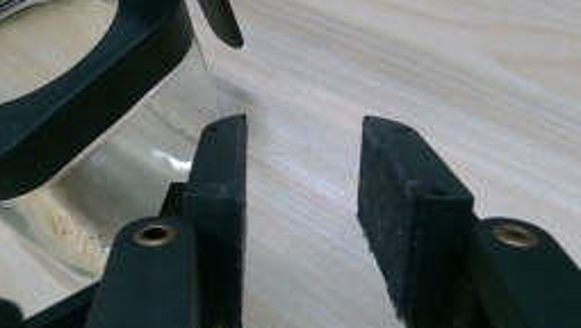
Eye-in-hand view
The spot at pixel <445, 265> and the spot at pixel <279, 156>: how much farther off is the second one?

The depth gap between the spot at pixel <445, 265> and the farther spot at pixel <279, 156> is 11.2 centimeters.

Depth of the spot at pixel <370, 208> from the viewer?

In camera coordinates, the spot at pixel <370, 208> has a depth of 10.3 centimeters.

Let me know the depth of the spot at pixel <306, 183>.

The spot at pixel <306, 183> sits 18.3 centimeters from the camera.

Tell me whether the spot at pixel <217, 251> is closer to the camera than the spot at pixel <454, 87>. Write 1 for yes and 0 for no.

1

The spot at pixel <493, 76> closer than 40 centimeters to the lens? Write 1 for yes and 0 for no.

1

